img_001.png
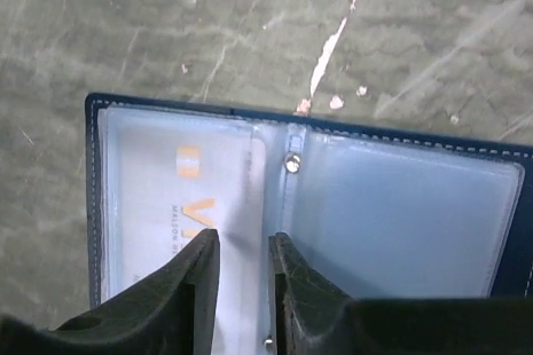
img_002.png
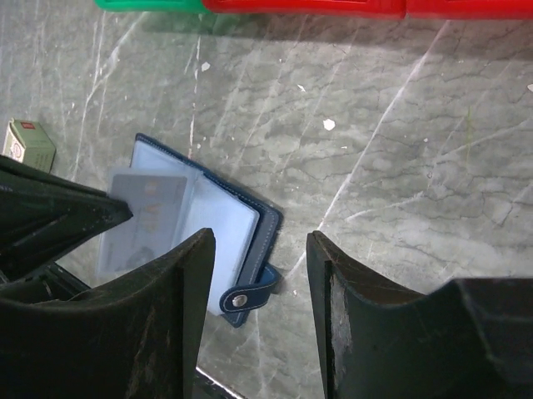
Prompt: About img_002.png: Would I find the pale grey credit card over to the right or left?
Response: left

